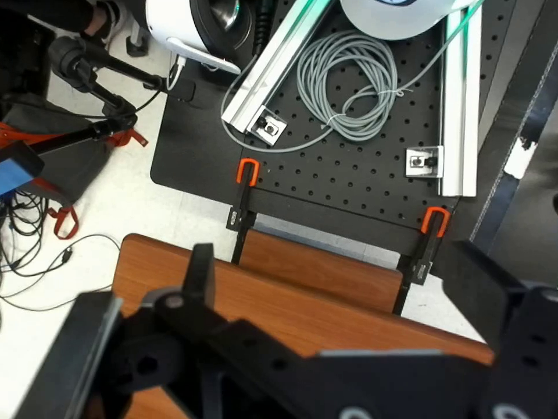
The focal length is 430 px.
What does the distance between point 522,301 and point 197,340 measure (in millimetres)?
91

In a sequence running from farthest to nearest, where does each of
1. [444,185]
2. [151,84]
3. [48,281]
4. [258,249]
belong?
1. [48,281]
2. [258,249]
3. [151,84]
4. [444,185]

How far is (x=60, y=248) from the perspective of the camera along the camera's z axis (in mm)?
1603

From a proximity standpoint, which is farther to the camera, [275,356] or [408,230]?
[408,230]

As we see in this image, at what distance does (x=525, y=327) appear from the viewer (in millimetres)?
101

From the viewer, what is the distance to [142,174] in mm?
1513

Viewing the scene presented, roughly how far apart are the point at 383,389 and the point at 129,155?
155.1cm

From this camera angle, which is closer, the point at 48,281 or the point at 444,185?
the point at 444,185

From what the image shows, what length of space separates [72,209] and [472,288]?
5.423ft

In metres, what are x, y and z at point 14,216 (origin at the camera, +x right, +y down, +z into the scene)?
(-1.034, 0.026, 1.624)

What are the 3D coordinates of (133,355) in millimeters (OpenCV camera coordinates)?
(-38, 38, 109)

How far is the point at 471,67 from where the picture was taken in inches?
21.42

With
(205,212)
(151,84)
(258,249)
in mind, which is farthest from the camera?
(205,212)

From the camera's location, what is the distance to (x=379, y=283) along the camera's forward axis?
81.9cm

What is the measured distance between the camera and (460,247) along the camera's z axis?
0.15m

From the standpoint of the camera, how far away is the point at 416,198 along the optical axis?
58.9cm

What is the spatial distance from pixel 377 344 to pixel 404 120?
11.99 inches

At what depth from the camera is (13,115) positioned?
1278 mm

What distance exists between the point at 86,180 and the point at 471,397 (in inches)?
63.26

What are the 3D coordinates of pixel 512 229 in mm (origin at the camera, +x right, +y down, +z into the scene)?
(308, 26, 577)

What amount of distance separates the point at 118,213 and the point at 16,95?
0.53 m

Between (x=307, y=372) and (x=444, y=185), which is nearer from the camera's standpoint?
(x=307, y=372)

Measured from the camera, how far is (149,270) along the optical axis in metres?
0.64
